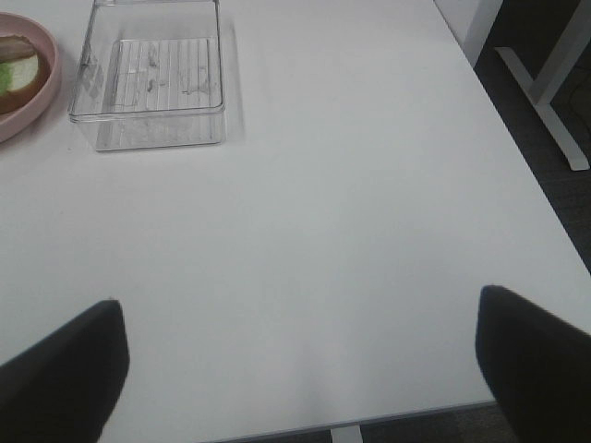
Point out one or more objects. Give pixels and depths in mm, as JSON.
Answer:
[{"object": "tray", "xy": [152, 74], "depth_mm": 502}]

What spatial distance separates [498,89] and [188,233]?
1433 mm

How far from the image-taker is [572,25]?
123.6 cm

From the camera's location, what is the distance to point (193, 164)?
430 mm

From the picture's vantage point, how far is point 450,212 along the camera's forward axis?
1.341 ft

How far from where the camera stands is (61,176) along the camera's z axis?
1.367 ft

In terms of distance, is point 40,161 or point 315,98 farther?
point 315,98

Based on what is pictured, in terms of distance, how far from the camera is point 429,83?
0.508 meters

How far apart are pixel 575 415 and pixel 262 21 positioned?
21.83 inches

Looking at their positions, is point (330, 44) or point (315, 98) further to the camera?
point (330, 44)

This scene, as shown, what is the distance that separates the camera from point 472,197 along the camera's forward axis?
42.0cm

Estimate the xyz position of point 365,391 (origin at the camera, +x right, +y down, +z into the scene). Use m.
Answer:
(0.048, 0.128, 0.320)

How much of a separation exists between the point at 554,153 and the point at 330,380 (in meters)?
1.316

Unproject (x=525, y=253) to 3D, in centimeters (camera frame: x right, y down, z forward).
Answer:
(19.2, 4.0, 38.8)

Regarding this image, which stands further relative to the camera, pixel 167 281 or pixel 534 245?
pixel 534 245

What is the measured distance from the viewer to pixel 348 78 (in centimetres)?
50.8

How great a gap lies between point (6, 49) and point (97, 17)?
0.095 m

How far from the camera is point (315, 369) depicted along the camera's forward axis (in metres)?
0.327
